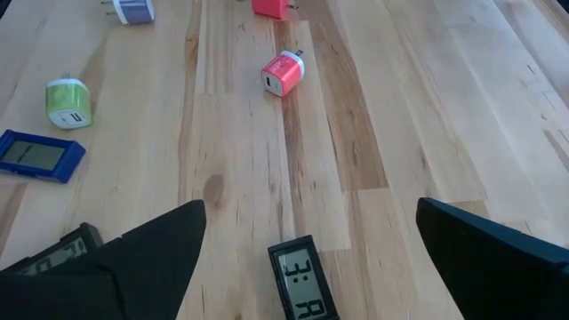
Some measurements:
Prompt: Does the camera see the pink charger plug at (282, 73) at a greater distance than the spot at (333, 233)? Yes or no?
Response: yes

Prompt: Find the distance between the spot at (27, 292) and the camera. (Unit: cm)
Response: around 4.1 centimetres

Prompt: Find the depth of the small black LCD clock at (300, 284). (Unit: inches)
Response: around 8.1 inches

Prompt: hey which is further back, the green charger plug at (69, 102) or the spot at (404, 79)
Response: the spot at (404, 79)

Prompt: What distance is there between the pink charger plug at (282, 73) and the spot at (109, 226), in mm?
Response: around 199 millimetres

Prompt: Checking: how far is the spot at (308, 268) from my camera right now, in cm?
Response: around 21.0 centimetres

